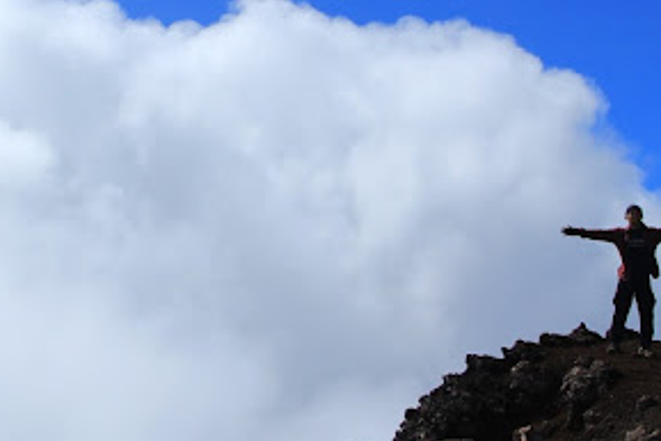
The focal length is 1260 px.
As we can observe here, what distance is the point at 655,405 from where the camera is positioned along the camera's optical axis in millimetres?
22569

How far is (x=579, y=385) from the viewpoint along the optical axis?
23.5 metres

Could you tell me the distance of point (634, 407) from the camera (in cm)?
2251

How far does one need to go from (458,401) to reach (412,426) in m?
0.98

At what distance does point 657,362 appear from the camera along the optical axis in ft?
82.4

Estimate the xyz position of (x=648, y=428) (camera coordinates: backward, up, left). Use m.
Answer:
(-21.22, -3.32, -5.08)

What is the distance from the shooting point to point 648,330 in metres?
25.5

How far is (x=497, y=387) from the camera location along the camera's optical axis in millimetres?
24220

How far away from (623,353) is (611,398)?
3.03 metres

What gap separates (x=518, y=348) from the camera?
26130 millimetres

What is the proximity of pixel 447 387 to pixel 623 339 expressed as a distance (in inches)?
177

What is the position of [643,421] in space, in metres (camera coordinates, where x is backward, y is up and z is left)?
(-22.02, -3.33, -5.20)

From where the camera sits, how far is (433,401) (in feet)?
79.2

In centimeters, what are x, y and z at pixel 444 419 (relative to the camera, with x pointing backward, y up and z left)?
(-2345, -357, -204)

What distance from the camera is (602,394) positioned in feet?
76.2
